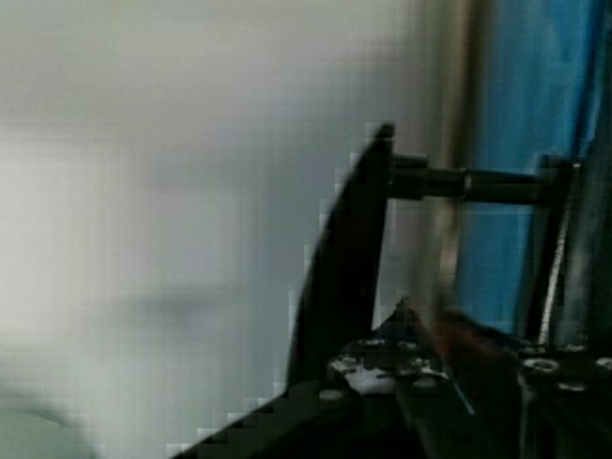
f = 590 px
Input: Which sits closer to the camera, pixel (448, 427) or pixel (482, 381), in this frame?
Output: Pixel (448, 427).
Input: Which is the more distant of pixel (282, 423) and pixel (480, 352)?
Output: Pixel (480, 352).
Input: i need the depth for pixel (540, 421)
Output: 0.109 m.
